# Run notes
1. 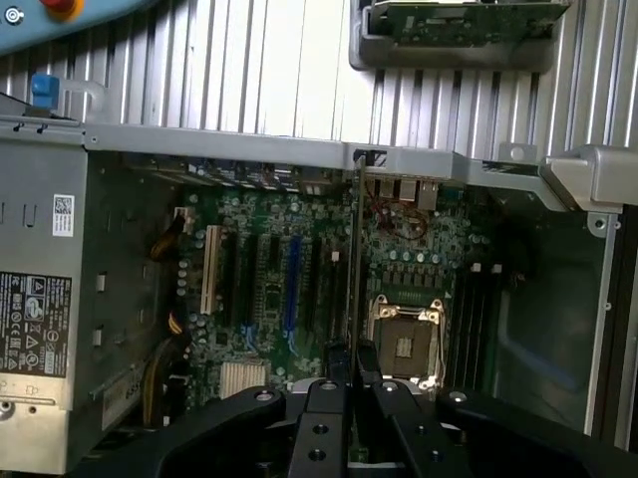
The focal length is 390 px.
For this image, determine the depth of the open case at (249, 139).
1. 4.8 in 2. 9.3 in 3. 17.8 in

2

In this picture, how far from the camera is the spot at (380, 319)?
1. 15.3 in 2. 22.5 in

1

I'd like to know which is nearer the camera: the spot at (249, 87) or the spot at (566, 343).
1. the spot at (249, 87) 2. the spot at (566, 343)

2

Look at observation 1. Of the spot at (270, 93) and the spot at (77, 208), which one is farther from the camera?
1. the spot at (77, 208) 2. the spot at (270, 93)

2

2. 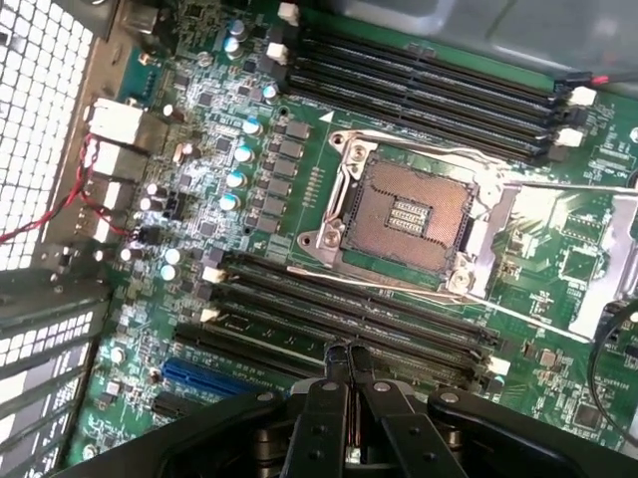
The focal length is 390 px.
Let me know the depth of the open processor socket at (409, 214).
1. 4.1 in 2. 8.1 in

2

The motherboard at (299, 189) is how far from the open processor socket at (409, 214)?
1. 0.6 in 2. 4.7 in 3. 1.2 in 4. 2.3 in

4

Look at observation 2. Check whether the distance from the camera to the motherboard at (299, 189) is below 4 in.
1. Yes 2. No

2

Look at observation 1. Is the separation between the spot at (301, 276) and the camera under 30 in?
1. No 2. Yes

2

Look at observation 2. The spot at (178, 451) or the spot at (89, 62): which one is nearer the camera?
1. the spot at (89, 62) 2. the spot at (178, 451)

2

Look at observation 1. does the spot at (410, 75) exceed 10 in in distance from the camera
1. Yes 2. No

1

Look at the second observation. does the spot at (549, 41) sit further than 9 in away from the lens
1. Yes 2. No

2

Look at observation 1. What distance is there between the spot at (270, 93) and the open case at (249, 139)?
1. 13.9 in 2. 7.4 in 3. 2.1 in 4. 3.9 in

2

